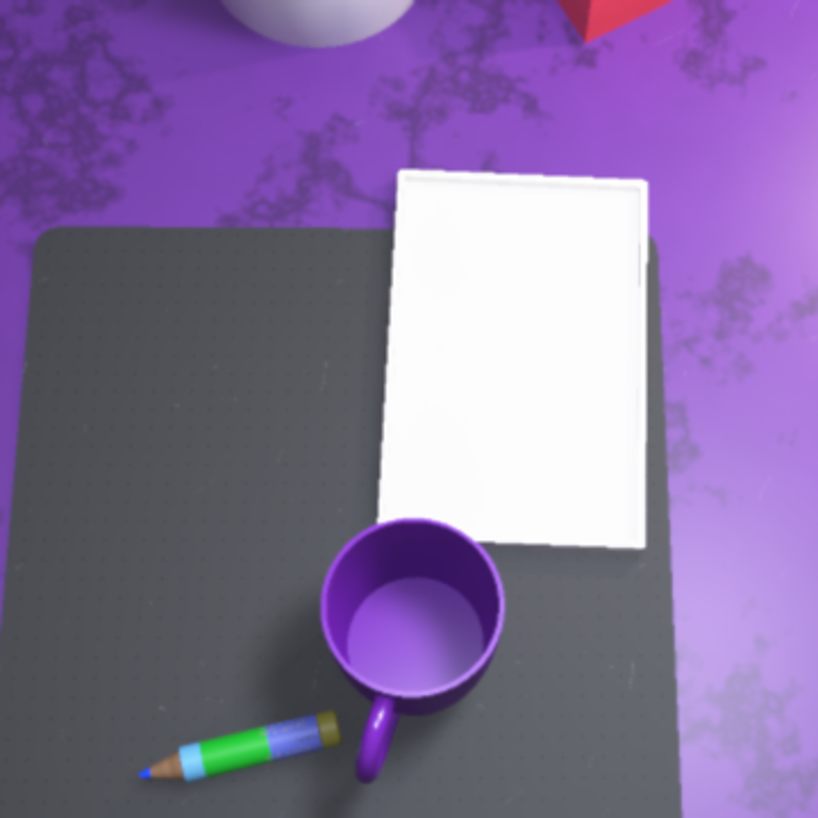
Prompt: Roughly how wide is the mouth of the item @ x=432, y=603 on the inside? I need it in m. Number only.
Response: 0.080

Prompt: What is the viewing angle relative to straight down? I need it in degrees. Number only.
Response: 19

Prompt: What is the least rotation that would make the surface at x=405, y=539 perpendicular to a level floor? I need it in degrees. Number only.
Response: 2

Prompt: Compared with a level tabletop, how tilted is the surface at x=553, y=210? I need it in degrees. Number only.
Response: 0

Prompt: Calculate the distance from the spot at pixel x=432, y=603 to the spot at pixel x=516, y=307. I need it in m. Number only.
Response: 0.170

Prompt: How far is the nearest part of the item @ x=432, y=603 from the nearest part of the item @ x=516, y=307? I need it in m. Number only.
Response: 0.016

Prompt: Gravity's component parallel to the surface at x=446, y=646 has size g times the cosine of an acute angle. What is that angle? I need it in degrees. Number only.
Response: 90

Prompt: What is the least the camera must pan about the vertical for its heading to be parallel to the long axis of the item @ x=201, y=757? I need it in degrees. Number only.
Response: 80

